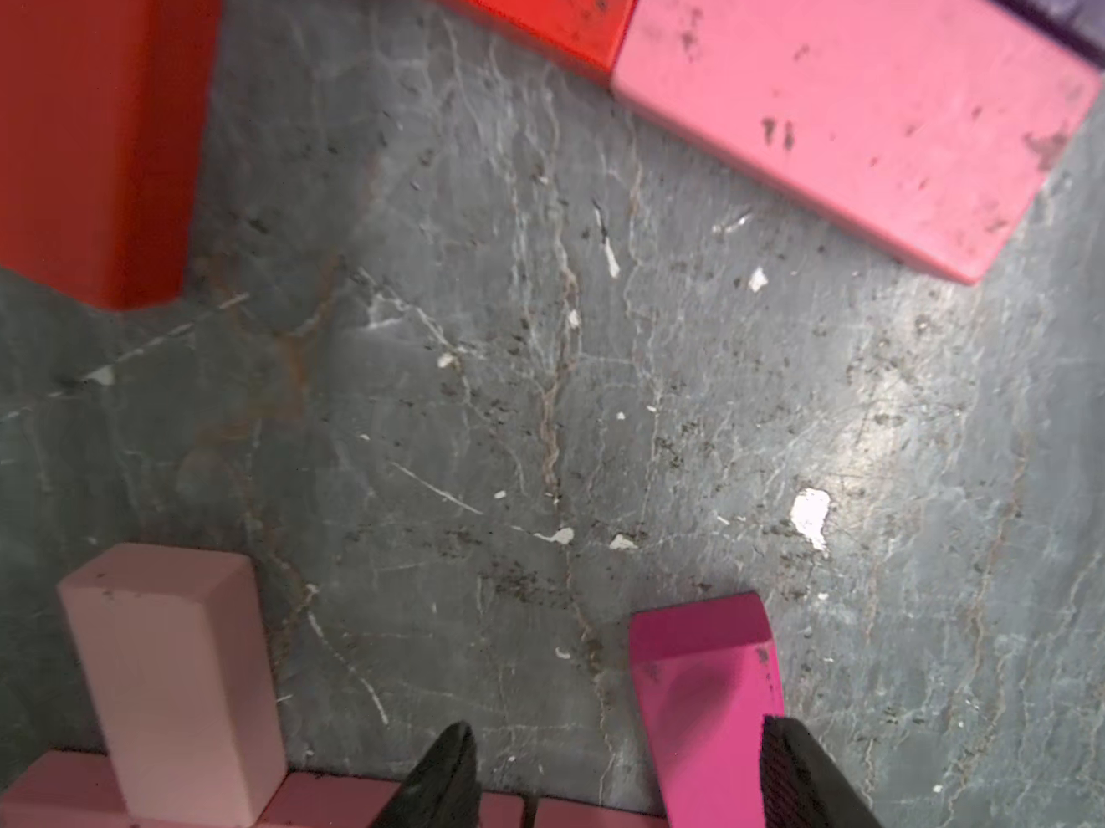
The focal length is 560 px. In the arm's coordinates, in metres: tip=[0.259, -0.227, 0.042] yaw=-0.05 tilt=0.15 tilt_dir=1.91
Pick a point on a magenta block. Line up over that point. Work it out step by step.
Magenta block: pixel (698, 709)
Where the gripper would land: (626, 688)
Offset right in the picture ≈ 0.014 m
Offset up in the picture ≈ -0.004 m
Picture right, in the arm's axes = (cos(yaw), sin(yaw)) = (cos(-0.05), sin(-0.05)) = (0.999, -0.050)
Picture up, in the arm's axes = (-sin(yaw), cos(yaw)) = (0.050, 0.999)
Move = offset right × picture right + offset up × picture up = 0.014 × (0.999, -0.050) + (-0.004) × (0.050, 0.999) = (0.014, -0.005) m
Target = tip + move = (0.259, -0.227) + (0.014, -0.005) = (0.273, -0.232) m
Length of the move = √(0.014² + (-0.005)²) = 0.015 m
Lined up already (within 0.02 m)? 0.015 < 0.02, so yes
